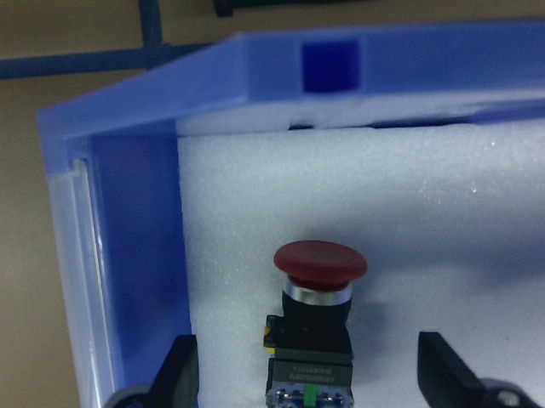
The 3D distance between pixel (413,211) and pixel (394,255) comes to 2.2 cm.
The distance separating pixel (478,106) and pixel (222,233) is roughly 11.7 cm.
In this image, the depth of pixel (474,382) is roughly 11.1 cm.
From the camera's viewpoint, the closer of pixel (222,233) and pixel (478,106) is pixel (478,106).
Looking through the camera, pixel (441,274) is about 18.3 cm away.
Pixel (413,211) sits 17.9 cm from the camera.
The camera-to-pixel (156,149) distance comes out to 17.2 cm.
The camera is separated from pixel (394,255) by 18.3 cm.
